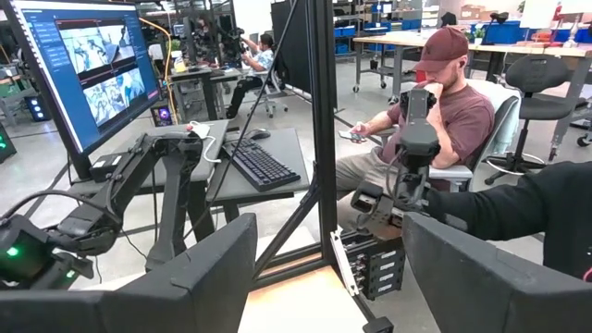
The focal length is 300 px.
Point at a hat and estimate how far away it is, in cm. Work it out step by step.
Pixel: (447, 44)
Edge pixels: (430, 37), (447, 64)
Apparent size = sqrt((447 - 430)^2 + (64 - 37)^2) = 32 px
Actual size: about 13.6 cm
Depth = focal length * actual size / apparent size = 300 * 13.6 / 32 = 127.5 cm
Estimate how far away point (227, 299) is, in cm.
7.6
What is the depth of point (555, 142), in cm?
275.2
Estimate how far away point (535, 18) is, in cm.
274.9
